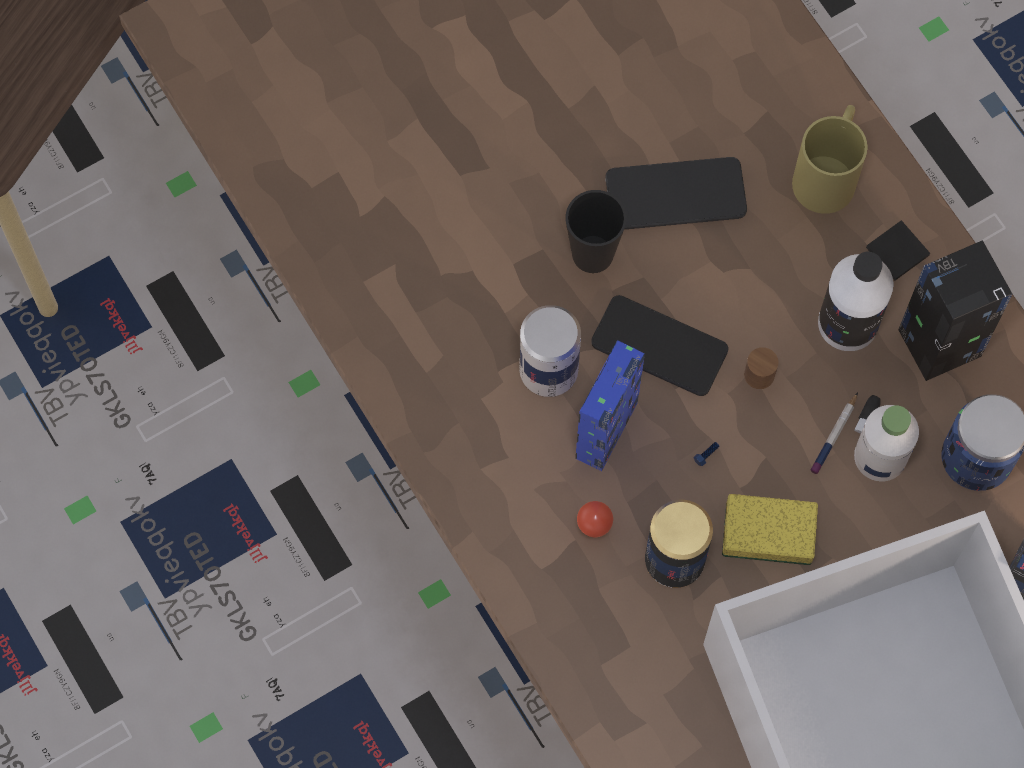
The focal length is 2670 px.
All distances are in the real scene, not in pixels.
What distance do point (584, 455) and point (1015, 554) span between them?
1.593 feet

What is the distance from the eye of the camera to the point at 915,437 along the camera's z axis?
2880mm

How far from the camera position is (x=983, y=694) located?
9.450 feet

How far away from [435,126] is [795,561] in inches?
26.00

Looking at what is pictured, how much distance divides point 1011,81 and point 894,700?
141.8 cm

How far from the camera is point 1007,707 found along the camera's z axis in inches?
113.22

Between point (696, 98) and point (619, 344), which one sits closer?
point (619, 344)

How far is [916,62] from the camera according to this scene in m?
4.01

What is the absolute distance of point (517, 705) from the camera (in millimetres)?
3683

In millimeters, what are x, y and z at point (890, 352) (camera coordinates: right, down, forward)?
(427, -36, 3014)

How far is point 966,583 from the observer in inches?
114.19

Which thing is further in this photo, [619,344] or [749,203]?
[749,203]

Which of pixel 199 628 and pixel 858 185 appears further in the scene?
pixel 199 628

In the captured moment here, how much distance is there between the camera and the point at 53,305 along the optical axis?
3.85m

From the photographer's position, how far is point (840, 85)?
312.5cm

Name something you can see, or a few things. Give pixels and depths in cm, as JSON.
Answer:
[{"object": "cup", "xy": [595, 229], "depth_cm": 304.1}, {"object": "sponge", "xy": [770, 529], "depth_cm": 291.2}]

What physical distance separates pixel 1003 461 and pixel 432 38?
83.7 cm

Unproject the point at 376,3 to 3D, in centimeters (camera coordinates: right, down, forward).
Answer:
(-16.0, -45.0, 315.8)
